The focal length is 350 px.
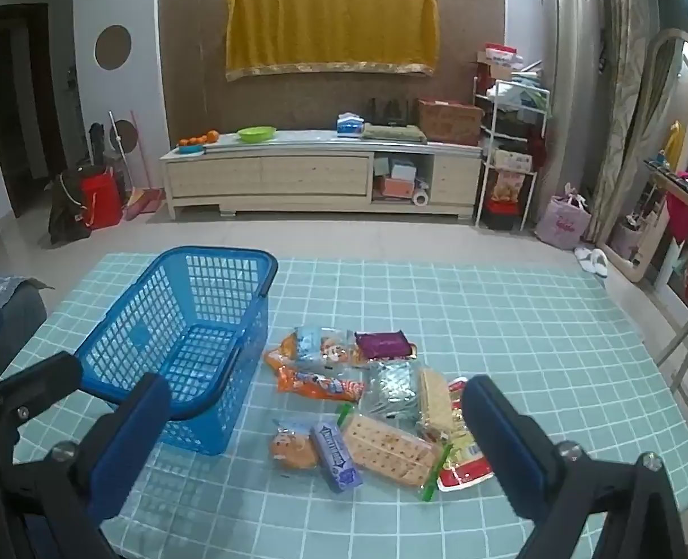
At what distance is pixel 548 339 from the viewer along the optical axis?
483mm

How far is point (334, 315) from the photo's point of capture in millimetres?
523

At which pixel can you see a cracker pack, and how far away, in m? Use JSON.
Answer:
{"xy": [388, 450], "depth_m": 0.327}

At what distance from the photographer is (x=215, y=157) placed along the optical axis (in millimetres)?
1564

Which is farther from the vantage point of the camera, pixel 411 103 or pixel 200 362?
pixel 411 103

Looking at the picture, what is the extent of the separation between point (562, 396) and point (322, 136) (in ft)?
5.188

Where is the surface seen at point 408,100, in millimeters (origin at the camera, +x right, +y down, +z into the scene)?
(371, -983, 1717)

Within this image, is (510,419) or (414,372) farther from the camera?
(414,372)

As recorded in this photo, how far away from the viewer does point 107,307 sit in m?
0.516

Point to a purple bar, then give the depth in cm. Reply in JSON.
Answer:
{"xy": [336, 456], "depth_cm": 30.8}

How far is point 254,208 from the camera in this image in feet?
5.683

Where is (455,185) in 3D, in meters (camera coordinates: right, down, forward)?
(0.582, -0.479, 1.680)

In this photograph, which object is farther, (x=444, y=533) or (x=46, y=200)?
(x=46, y=200)

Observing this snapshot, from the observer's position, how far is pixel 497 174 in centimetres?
158.6

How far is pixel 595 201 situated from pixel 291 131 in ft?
5.738

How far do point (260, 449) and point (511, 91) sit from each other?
1735 mm

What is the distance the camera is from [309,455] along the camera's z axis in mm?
318

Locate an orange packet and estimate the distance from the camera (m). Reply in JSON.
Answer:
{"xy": [320, 382], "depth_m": 0.389}

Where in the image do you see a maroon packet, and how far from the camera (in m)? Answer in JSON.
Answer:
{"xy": [384, 345], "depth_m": 0.453}

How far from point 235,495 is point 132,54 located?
221.8 centimetres

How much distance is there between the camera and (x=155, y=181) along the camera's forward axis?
1.923 meters

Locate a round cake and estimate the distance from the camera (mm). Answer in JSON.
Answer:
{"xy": [293, 450], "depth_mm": 318}
